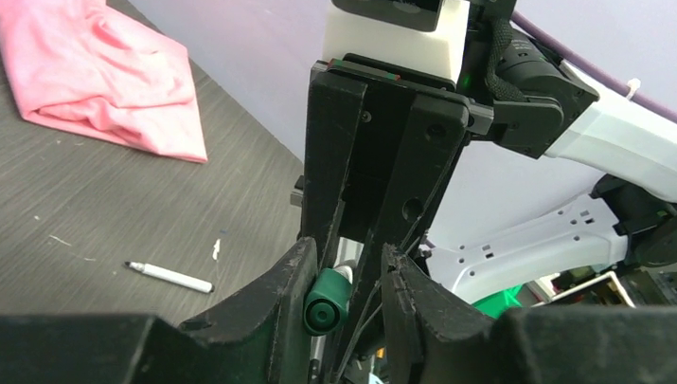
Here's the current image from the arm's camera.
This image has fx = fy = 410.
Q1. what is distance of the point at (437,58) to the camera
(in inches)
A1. 6.4 inches

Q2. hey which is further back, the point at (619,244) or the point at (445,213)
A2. The point at (445,213)

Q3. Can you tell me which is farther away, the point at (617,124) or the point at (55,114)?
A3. The point at (55,114)

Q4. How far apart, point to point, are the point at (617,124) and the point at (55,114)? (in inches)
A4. 18.7 inches

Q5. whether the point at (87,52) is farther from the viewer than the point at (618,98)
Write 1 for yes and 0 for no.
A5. 1

